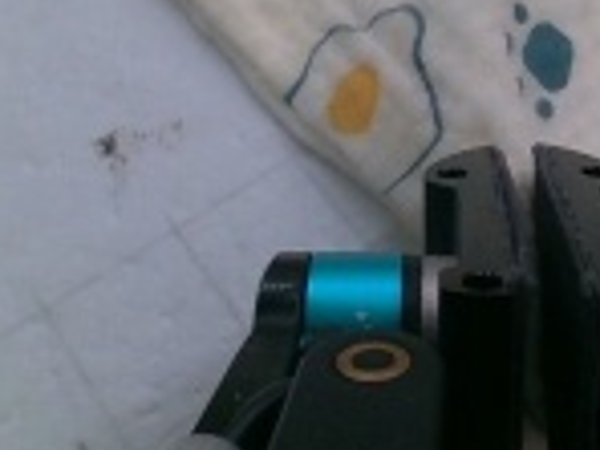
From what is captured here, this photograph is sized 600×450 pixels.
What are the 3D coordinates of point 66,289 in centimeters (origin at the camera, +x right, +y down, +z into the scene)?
(-3.0, 0.8, 12.4)

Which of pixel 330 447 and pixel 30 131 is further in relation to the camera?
pixel 30 131

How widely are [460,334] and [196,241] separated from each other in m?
0.058

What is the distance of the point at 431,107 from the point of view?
0.114 metres

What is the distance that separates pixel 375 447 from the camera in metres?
0.061

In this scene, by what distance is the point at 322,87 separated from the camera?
0.396 ft

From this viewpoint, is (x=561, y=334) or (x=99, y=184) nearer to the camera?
(x=561, y=334)

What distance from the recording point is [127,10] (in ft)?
0.486

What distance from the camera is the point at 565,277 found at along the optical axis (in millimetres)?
80

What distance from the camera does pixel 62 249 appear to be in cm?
12.7

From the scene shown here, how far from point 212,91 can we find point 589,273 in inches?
3.06

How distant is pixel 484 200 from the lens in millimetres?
89

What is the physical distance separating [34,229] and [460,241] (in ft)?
0.225

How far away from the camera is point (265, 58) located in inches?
5.19

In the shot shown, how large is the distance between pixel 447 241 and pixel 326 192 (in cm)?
3.0

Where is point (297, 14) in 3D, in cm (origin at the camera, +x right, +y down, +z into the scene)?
(0.0, -3.1, 13.0)

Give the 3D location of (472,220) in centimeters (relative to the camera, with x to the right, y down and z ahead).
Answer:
(1.7, 0.0, 8.5)

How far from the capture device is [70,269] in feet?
0.410

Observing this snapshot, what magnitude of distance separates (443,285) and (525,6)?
0.221 ft

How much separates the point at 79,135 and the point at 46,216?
1.4 centimetres

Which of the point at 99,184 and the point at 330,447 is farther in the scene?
the point at 99,184
